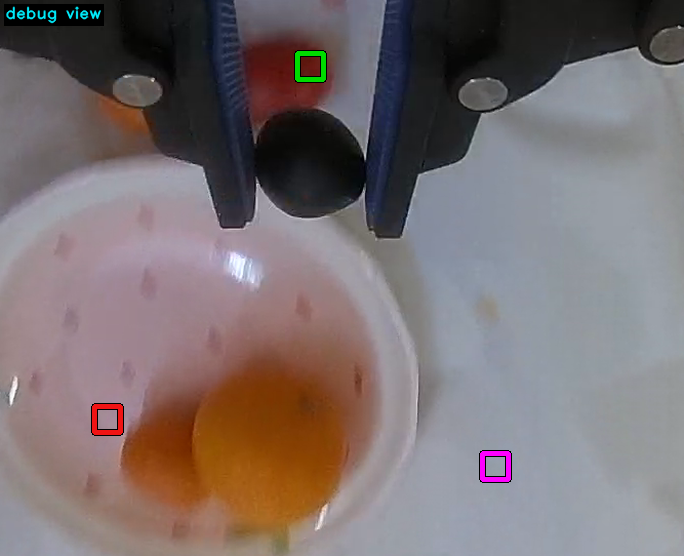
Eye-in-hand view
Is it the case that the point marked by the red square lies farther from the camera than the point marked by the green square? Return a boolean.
true
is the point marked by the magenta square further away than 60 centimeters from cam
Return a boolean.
false
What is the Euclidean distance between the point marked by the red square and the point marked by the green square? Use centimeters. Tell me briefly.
approx 18.1 centimeters
